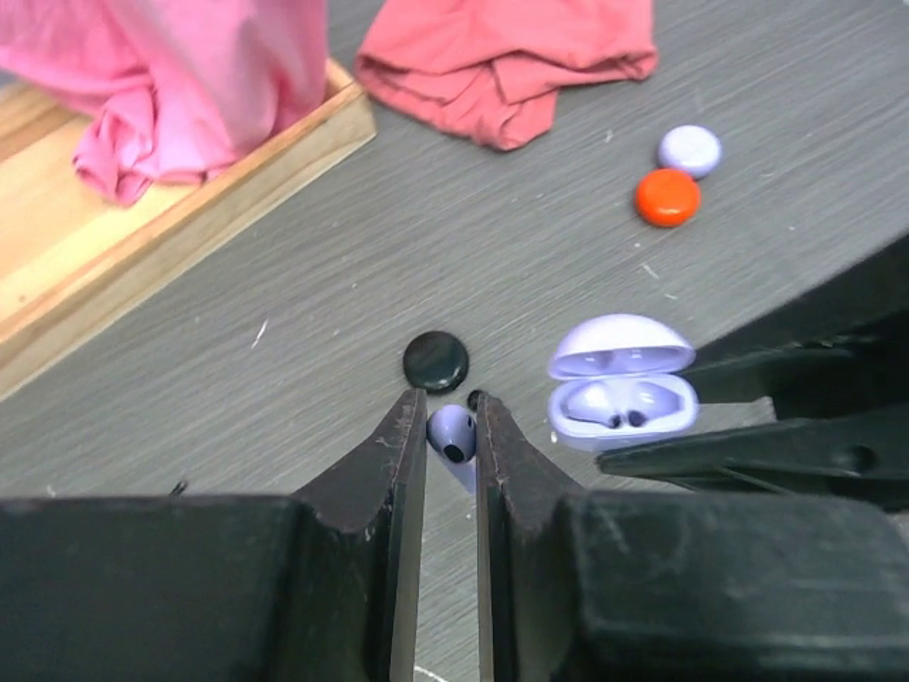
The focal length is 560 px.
The estimated width of the orange disc is 49 mm.
The real width of the seated earbud at pixel (591, 404) is roughly 17 mm.
In terms of distance to the camera, between the orange disc and the seated earbud at pixel (591, 404) the larger belongs to the orange disc.
A gripper closing on the lavender charging case needs an opening of about 42 mm.
